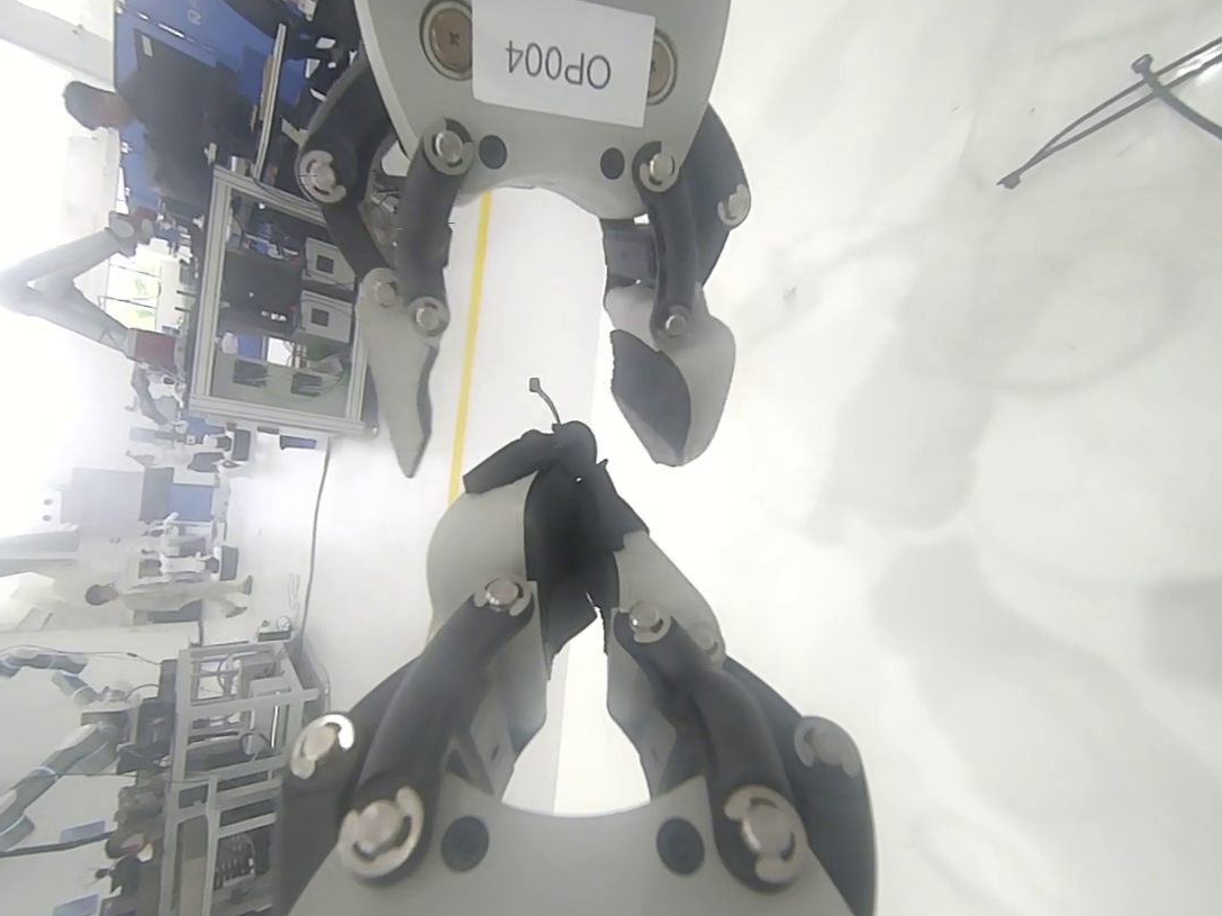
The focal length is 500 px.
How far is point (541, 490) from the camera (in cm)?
12.0
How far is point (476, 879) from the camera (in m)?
0.057
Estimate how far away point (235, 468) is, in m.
5.442
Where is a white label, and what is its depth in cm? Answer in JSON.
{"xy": [546, 53], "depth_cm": 9.6}
